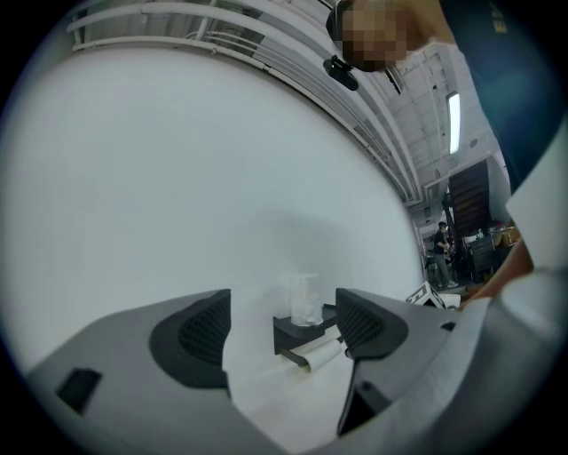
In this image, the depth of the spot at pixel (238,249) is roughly 27.3 cm.
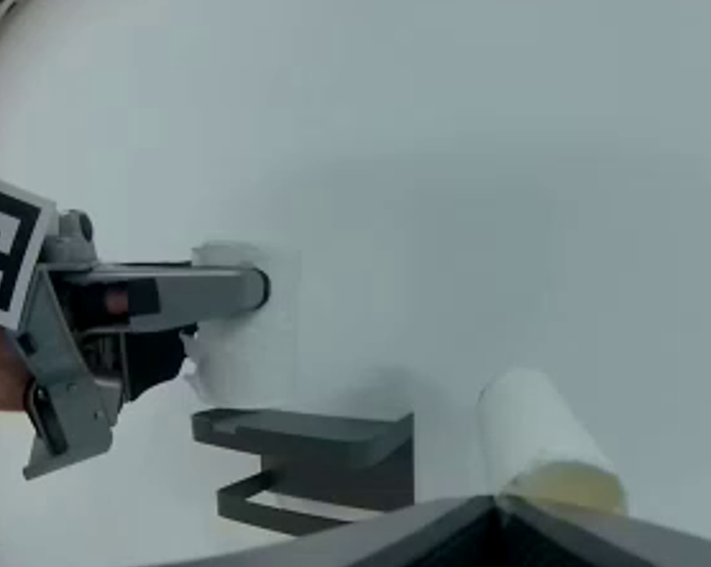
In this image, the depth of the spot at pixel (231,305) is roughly 23.2 cm.
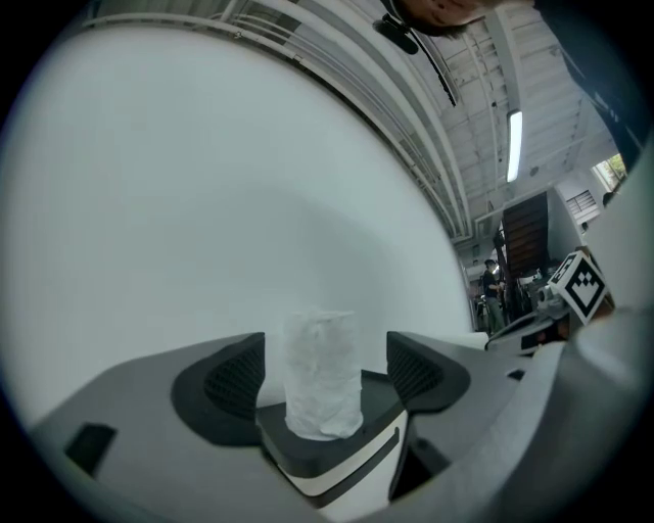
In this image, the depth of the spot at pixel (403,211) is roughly 65.3 cm.
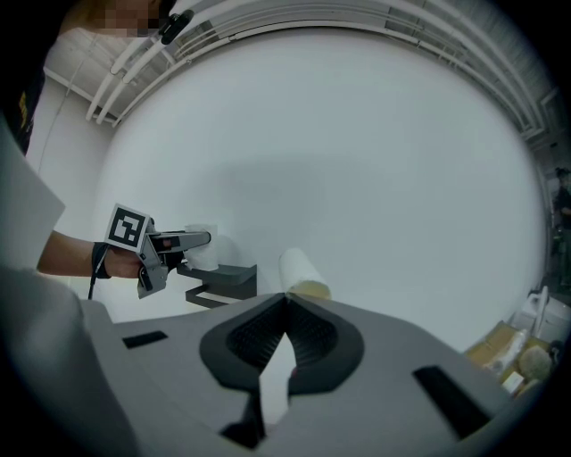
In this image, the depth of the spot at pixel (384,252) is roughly 26.7 cm.
